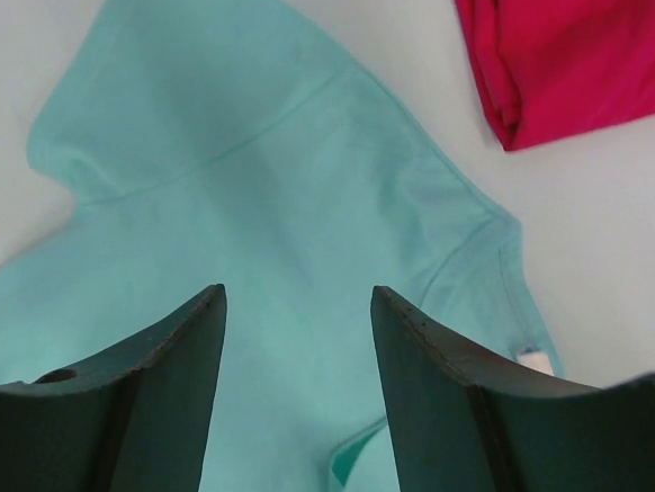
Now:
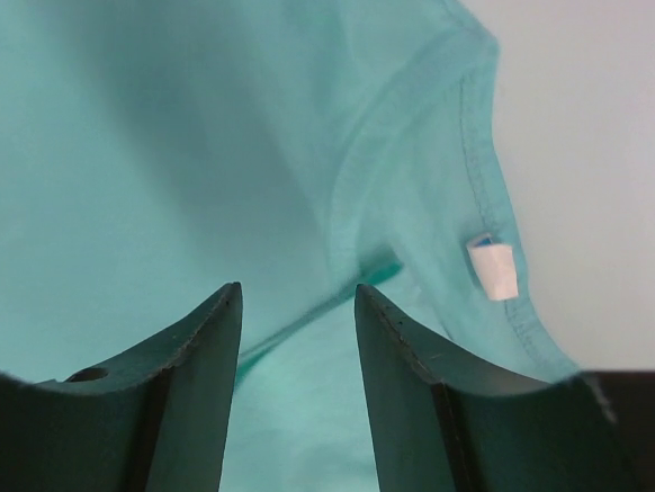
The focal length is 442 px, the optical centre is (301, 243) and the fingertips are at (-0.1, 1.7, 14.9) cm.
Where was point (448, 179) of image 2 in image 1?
[496, 308]
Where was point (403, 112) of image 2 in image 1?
[462, 269]
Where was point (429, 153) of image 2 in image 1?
[481, 293]
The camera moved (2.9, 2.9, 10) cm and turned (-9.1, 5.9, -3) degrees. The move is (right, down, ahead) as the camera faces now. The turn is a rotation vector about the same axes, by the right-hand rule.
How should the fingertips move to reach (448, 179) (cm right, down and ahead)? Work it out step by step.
Same point in image 1: (496, 308)
Lens distortion: small
Without the rotation = (496, 308) rotated by (9.1, -5.9, 3) degrees = (440, 245)
Shift in y = 245 − 179 = 66 px
Pixels from centre = 245 − 243 = 2 px
Depth = (focal length × move down − pixels from centre × move ahead) / shift = (442 × 2.9 − 2 × 10) / 66 = (1281.8 − 20) / 66 = 1261.8 / 66 = 19.1 cm
Right of the camera = (x − centre x) × depth / focal length = (448 − 301) × 19.1 / 442 = 6.4 cm
Down from the camera = (y − centre y) × depth / focal length = (179 − 243) × 19.1 / 442 = -2.8 cm
Offset = (right, down, depth) − fingertips = (6.4, -2.8, 19.1) − (-0.1, 1.7, 14.9) = (6.5, -4.5, 4.2) cm
Between the fingers? no
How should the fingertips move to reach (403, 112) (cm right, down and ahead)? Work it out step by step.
Same point in image 1: (462, 269)
Lens distortion: small
Without the rotation = (462, 269) rotated by (9.1, -5.9, 3) degrees = (413, 206)
Shift in y = 206 − 112 = 94 px
Pixels from centre = 206 − 243 = -37 px
Depth = (focal length × move down − pixels from centre × move ahead) / shift = (442 × 2.9 − (-37) × 10) / 94 = (1281.8 − (-370)) / 94 = 1651.8 / 94 = 17.6 cm
Right of the camera = (x − centre x) × depth / focal length = (403 − 301) × 17.6 / 442 = 4.1 cm
Down from the camera = (y − centre y) × depth / focal length = (112 − 243) × 17.6 / 442 = -5.2 cm
Offset = (right, down, depth) − fingertips = (4.1, -5.2, 17.6) − (-0.1, 1.7, 14.9) = (4.2, -6.9, 2.7) cm
Between the fingers? no
